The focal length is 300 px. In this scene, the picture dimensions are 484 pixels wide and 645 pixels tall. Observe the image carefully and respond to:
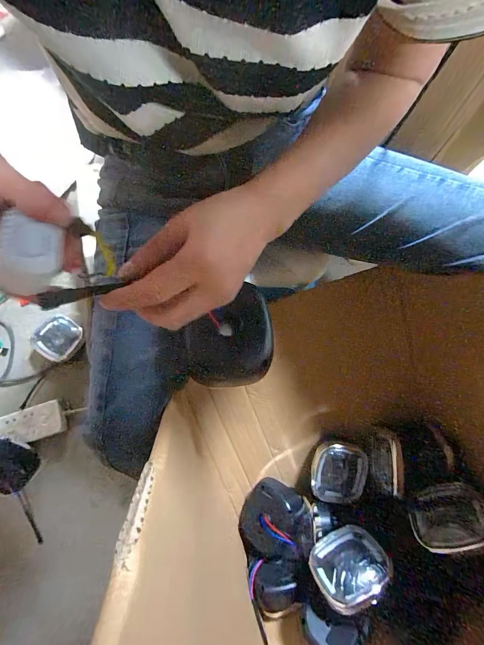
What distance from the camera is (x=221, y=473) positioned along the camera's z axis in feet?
1.88

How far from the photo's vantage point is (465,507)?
17.71 inches

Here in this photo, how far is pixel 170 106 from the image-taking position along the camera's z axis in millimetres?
226

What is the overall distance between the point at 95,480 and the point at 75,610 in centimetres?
23.1

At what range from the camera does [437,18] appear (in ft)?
0.56

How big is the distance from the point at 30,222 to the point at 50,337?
0.61 metres

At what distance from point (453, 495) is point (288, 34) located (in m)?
0.61

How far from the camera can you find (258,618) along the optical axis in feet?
1.58

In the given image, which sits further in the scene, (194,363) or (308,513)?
(308,513)

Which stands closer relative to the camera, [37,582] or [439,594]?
[439,594]

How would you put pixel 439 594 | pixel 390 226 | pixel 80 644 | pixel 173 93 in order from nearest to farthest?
pixel 173 93
pixel 390 226
pixel 439 594
pixel 80 644

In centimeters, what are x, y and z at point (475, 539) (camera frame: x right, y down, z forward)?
(34.0, 31.6, 43.2)

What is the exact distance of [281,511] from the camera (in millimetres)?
552

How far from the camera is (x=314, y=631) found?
17.04 inches

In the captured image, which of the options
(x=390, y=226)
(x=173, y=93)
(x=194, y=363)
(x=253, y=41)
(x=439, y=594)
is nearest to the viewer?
(x=253, y=41)

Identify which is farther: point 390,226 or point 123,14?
point 390,226

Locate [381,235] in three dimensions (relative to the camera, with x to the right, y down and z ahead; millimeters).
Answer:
(174, -109, 370)

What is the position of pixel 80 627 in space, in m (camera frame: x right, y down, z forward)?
(-0.315, 0.595, 0.579)

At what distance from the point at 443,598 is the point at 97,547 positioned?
2.097 feet

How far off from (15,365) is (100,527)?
425 millimetres

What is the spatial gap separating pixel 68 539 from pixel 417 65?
91.6cm

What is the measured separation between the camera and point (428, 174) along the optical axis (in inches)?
13.61

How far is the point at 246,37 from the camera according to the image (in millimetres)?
156
